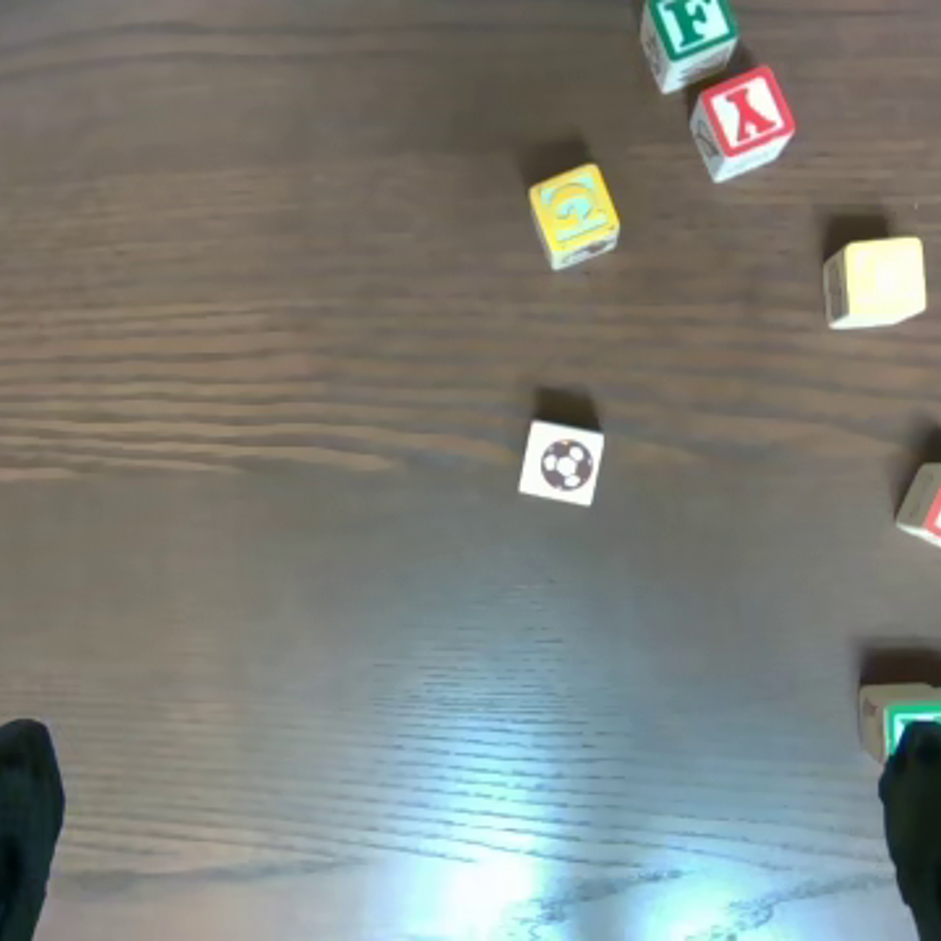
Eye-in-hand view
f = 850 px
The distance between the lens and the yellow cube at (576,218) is 35.1 centimeters.
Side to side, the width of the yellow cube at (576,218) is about 3.1 centimeters.
